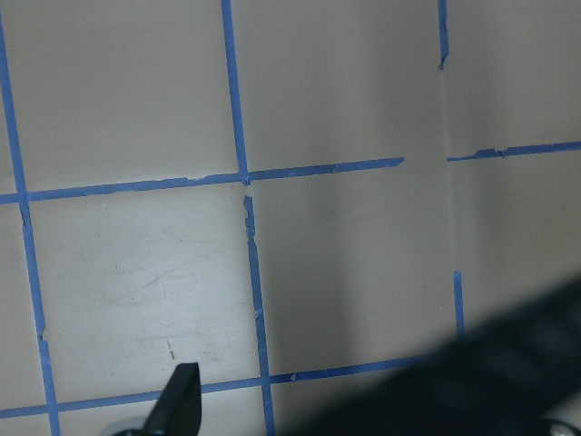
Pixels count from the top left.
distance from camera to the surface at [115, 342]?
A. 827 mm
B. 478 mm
B
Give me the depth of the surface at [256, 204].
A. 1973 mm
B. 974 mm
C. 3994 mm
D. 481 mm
D
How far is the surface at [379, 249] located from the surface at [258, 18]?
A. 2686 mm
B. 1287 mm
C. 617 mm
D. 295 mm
D
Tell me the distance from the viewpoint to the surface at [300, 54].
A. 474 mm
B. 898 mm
A
